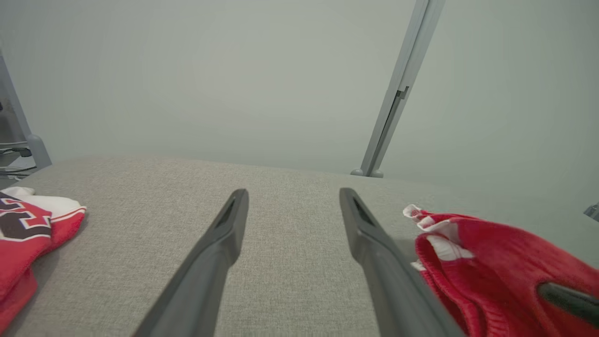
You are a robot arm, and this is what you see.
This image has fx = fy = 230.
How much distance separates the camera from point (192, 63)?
21.5 in.
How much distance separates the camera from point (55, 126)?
23.4 in.
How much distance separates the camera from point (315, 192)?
13.8 in.
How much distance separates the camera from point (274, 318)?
7.0 in.
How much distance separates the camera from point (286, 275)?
8.4 in.
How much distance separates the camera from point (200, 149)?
26.0 in.
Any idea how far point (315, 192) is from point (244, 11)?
17.6 in.
